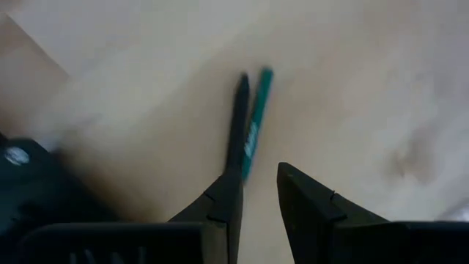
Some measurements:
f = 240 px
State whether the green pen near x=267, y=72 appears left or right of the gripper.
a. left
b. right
b
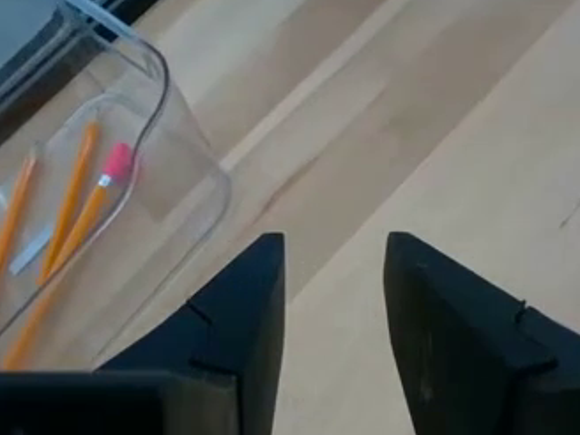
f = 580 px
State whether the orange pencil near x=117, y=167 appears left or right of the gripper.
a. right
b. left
b
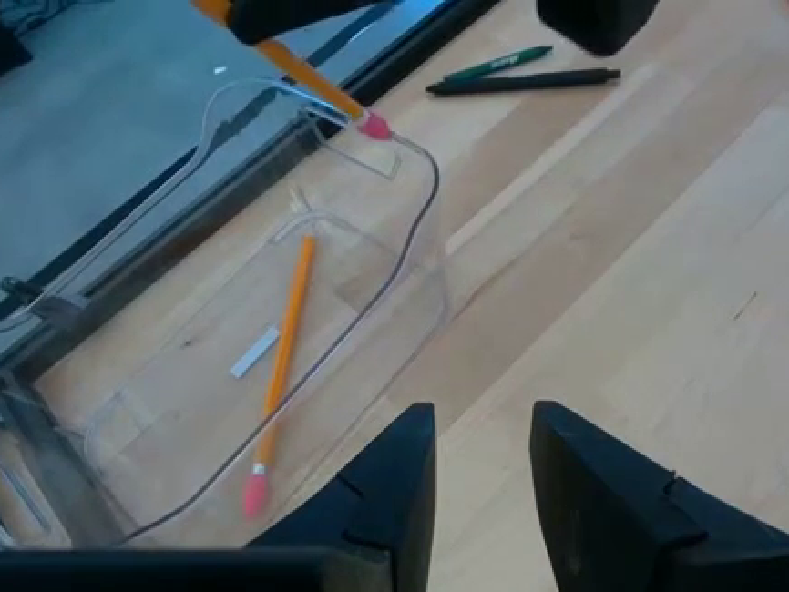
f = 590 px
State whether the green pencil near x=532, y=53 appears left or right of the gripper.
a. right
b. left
a
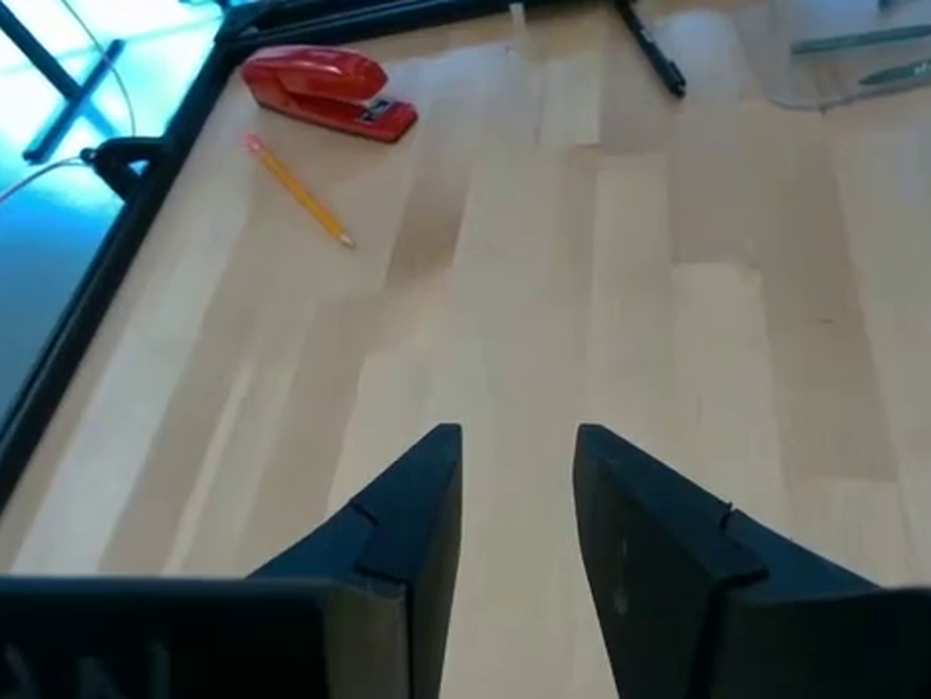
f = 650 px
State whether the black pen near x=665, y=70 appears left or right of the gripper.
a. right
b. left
a
